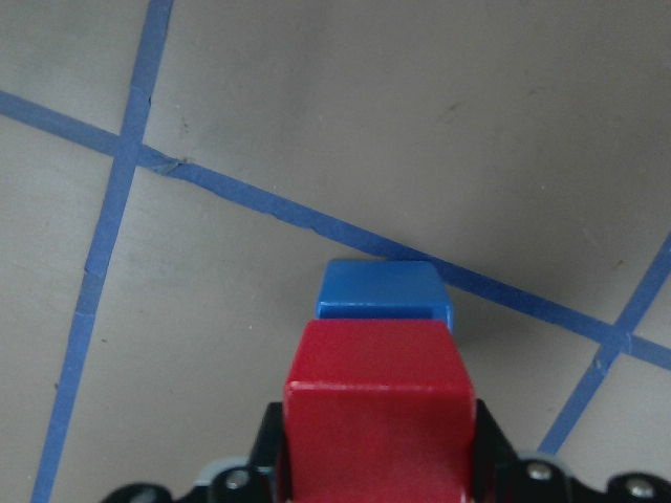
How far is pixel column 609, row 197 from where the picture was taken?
Roughly 20.8 cm.
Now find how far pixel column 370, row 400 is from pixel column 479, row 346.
Roughly 11.0 cm.
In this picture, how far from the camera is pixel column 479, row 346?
Roughly 23.0 cm.
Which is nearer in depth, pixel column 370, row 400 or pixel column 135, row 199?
Pixel column 370, row 400.
